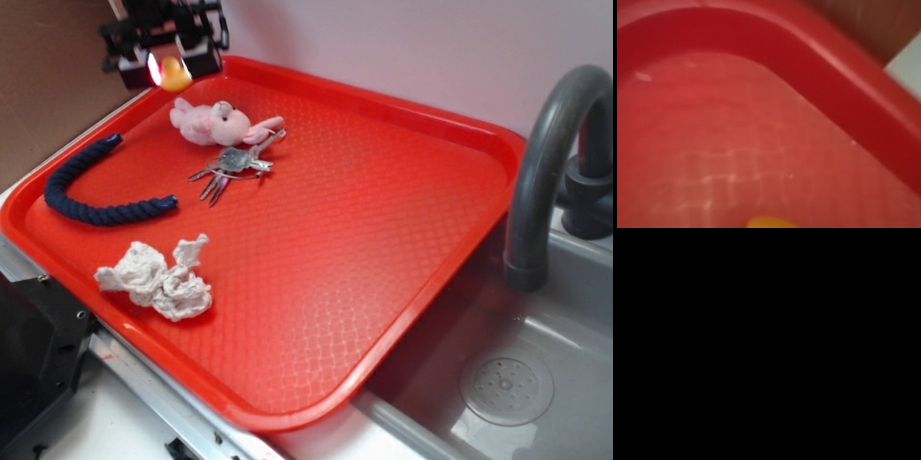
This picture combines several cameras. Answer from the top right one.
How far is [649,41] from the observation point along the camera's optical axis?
0.12 meters

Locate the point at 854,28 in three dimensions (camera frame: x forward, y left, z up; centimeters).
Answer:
(11.1, -2.8, 2.8)

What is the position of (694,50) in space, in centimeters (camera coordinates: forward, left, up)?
(13.0, 2.8, 2.4)

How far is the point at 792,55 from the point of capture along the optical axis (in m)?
0.12

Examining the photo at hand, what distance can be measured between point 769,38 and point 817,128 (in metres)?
0.04

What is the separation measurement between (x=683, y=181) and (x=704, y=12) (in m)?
0.06

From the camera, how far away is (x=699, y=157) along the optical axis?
12.1cm

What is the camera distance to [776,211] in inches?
4.65

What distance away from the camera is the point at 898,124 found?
0.370 feet

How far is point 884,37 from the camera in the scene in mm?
104

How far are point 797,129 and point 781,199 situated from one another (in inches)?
1.07

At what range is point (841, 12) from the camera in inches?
4.32

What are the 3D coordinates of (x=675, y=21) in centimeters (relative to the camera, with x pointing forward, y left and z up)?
(12.0, 3.3, 3.3)

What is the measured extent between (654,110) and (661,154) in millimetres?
17

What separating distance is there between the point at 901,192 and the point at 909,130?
2.8 centimetres

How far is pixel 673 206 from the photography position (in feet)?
0.38

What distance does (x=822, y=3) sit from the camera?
11.3cm

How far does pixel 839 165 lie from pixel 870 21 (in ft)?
0.17

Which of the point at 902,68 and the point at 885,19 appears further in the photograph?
the point at 902,68
